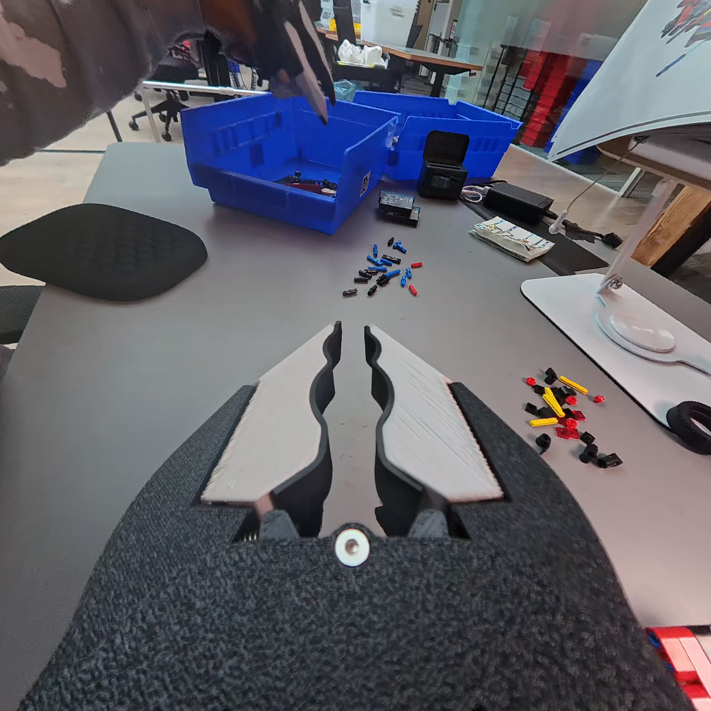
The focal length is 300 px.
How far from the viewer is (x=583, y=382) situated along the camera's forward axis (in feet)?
0.904

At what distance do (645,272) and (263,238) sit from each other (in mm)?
554

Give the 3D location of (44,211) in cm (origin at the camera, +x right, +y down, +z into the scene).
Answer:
(-167.8, -77.9, 161.0)

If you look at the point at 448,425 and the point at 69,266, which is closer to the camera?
the point at 448,425

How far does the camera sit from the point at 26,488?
16.8 cm

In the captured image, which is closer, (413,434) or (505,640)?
(505,640)

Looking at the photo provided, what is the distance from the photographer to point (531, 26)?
372.0 cm

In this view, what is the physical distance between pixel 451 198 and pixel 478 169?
0.568 feet

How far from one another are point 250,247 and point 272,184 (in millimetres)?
84

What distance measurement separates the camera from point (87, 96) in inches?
11.64

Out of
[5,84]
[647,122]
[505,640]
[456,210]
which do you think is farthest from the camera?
[456,210]

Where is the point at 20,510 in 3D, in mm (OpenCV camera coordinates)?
(-180, 83, 160)

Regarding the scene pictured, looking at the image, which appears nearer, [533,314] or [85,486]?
[85,486]

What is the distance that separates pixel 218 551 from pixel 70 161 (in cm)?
311.5

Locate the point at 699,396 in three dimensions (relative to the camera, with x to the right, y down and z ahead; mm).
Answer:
(318, 38, 276)

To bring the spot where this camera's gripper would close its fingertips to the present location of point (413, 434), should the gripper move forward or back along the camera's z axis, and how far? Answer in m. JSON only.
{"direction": "back", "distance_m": 0.074}

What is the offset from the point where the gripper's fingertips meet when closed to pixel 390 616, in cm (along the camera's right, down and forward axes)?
(0.5, 5.3, -10.9)

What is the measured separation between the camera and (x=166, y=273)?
294mm

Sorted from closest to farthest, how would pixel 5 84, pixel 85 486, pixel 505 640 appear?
pixel 505 640
pixel 85 486
pixel 5 84

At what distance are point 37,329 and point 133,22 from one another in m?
0.300

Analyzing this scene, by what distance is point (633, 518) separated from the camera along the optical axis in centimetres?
19.7

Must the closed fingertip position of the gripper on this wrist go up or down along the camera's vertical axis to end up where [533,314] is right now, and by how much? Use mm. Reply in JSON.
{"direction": "up", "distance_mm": 31}

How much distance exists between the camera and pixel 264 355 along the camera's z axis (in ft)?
0.831

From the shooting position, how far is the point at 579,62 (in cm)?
350.3

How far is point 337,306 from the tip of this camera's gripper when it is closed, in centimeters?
16.0

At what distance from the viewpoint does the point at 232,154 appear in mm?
438

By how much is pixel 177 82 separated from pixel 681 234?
383.2cm
